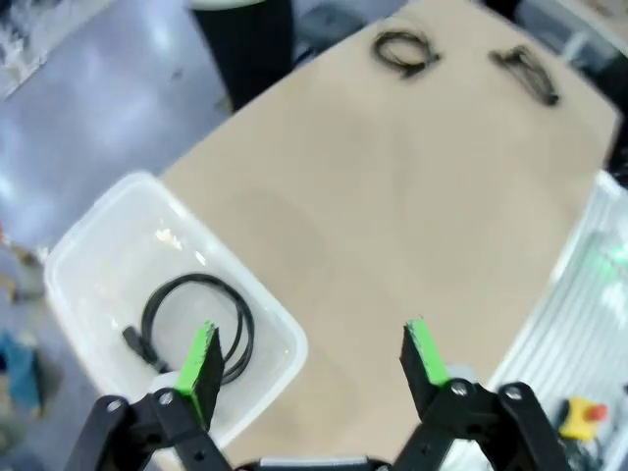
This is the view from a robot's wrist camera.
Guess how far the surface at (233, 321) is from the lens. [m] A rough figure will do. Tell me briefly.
Close to 0.47 m.
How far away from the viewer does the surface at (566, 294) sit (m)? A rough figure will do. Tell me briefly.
That's 0.62 m.
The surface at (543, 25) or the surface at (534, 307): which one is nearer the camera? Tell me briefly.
That's the surface at (534, 307).
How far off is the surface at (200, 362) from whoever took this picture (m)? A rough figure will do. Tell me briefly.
Around 0.12 m.
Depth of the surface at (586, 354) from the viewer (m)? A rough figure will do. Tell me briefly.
Somewhere near 0.58 m.
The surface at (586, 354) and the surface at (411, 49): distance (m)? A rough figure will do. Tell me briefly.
Straight line: 0.76 m.
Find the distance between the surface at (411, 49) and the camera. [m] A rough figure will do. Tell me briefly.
I'd estimate 0.66 m.
